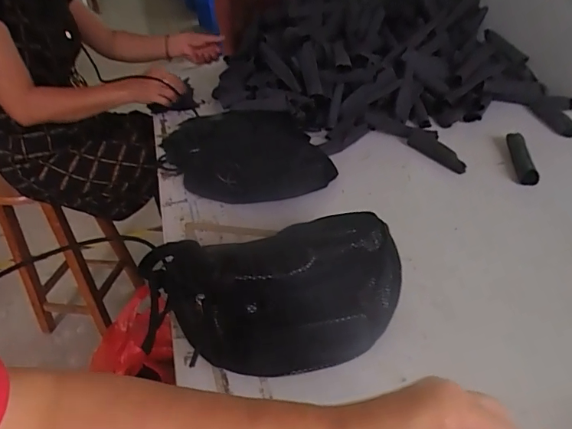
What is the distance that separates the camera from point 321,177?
79.6 cm

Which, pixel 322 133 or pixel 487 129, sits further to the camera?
pixel 322 133

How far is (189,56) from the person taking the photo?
130.5cm

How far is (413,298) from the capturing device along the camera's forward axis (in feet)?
1.785

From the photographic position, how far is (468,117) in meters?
0.954

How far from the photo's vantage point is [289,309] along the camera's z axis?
452mm

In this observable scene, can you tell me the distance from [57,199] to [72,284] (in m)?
0.593

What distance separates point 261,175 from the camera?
2.626 feet

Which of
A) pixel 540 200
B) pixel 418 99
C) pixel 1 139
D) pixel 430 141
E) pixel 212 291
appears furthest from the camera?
pixel 1 139

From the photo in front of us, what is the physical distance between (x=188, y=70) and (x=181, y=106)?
0.913 ft

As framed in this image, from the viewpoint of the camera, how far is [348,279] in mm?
455

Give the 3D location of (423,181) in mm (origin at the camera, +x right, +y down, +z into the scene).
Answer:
(230, -54, 748)

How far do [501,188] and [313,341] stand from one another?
44.4 centimetres

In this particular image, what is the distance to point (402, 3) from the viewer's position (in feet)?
3.516

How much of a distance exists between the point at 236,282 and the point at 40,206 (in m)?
1.108

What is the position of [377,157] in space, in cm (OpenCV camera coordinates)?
(17.6, -11.0, 85.7)

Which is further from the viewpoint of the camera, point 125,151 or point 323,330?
point 125,151

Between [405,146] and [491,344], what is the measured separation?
0.483 meters

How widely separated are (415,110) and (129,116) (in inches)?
32.63

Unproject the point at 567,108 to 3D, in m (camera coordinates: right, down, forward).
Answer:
(0.588, -0.222, 0.952)

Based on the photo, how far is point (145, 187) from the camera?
118.2 centimetres

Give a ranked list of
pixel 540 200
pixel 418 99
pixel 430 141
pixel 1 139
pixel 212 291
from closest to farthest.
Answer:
pixel 212 291 < pixel 540 200 < pixel 430 141 < pixel 418 99 < pixel 1 139

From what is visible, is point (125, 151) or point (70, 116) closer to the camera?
point (70, 116)
